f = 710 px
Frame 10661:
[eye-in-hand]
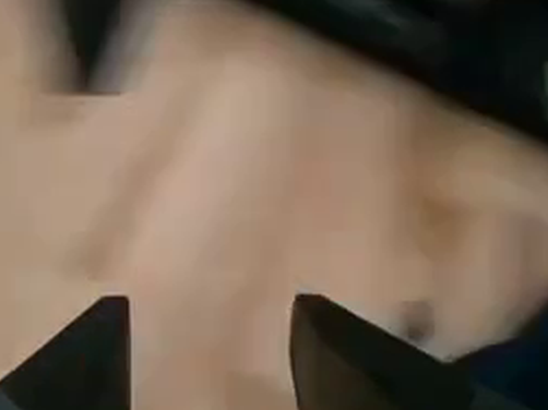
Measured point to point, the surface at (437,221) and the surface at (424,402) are 11.2 inches apart.
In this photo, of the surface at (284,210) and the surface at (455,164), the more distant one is the surface at (455,164).
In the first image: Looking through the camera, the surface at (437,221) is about 13.8 inches away.
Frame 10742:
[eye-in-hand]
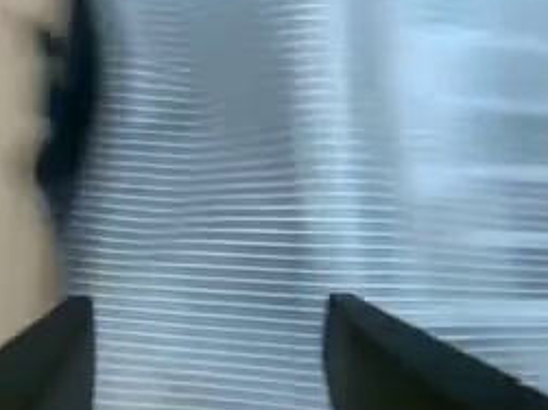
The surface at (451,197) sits 9.2 inches from the camera.
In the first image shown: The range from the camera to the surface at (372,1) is 16.1 inches.
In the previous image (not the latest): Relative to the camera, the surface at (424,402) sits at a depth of 2.9 inches.
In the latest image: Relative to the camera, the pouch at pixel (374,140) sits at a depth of 8.7 inches.
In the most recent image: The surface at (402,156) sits 8.9 inches from the camera.
